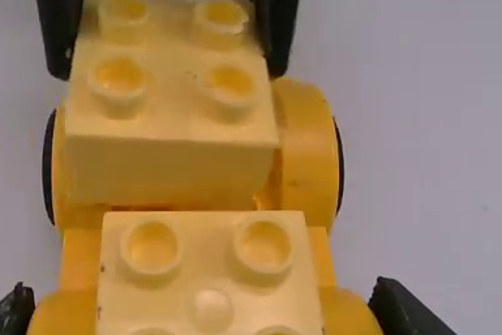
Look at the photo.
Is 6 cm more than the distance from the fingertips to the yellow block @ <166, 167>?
Yes
